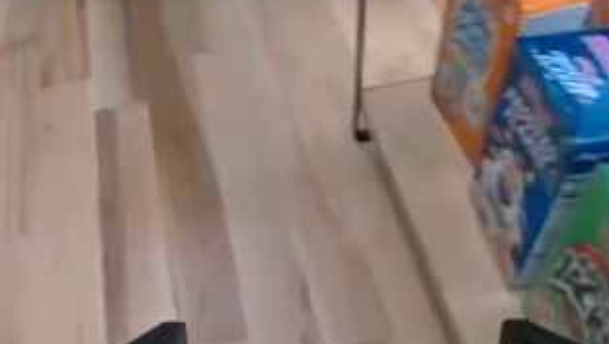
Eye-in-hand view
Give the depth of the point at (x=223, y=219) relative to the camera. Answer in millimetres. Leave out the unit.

454

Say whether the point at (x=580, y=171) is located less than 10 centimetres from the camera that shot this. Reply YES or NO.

NO

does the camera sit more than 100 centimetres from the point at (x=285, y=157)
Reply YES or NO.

NO

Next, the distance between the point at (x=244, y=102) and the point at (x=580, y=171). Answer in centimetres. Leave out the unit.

30.8

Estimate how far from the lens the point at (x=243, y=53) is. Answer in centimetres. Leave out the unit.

57.1

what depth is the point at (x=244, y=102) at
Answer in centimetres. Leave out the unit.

53.0

